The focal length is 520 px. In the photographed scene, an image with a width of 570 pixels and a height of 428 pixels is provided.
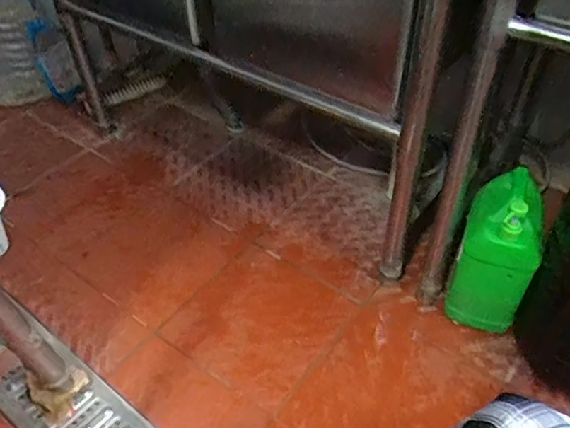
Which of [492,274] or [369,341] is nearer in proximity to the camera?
[492,274]

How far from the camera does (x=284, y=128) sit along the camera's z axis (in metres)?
1.410

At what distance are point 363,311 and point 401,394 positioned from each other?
0.617 feet

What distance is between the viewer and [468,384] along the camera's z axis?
0.925 metres

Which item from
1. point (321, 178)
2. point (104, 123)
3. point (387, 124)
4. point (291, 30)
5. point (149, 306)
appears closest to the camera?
point (387, 124)

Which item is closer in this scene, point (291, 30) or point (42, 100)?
point (291, 30)

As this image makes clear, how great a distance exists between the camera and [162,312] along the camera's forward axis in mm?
1073

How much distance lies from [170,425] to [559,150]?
94.3 cm

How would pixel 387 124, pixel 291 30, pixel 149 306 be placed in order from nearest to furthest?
pixel 387 124, pixel 291 30, pixel 149 306

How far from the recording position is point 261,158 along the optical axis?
134.6cm

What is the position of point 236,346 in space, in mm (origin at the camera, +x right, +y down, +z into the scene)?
(-95, 261, 1018)

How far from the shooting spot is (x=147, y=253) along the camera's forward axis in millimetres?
1187

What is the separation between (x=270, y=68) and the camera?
1018 mm

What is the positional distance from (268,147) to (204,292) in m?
0.509

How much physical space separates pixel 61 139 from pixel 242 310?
30.39 inches

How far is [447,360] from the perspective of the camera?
96.3cm

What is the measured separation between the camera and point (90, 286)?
1.134 m

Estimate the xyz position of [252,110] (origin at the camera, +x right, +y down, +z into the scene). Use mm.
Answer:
(-88, -285, 1439)

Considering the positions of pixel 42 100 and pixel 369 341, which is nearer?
pixel 369 341

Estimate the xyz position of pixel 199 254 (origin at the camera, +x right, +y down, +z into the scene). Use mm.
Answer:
(-195, 92, 1179)

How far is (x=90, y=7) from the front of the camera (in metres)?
1.155

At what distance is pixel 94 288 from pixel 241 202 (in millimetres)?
386

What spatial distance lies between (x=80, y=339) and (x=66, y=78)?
2.625ft
